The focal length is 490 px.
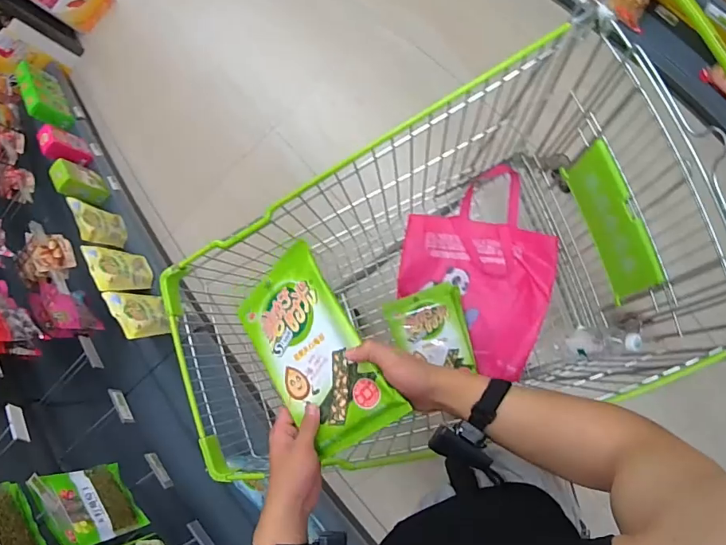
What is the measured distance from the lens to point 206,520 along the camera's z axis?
1275mm

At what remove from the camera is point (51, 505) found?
0.696 metres

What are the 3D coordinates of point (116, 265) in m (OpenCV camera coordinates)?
(-0.794, -0.003, 1.444)

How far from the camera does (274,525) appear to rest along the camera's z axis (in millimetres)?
481

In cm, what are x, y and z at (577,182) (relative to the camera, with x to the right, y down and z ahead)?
(40.1, -15.1, 83.5)

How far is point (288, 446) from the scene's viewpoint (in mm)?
525

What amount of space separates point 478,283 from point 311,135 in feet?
3.546

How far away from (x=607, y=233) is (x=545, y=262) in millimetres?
220

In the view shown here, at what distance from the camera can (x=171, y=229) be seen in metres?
1.690

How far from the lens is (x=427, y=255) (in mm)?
1054

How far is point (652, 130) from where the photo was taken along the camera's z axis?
2.005 feet

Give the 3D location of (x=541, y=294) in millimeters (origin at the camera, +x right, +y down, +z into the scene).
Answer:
(377, 55, 988)

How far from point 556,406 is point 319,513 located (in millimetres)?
1065

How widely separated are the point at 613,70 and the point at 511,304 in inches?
20.56

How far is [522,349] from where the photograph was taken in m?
0.966

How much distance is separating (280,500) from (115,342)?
125.4cm

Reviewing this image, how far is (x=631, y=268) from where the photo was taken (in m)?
0.752

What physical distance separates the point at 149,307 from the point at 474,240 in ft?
3.332
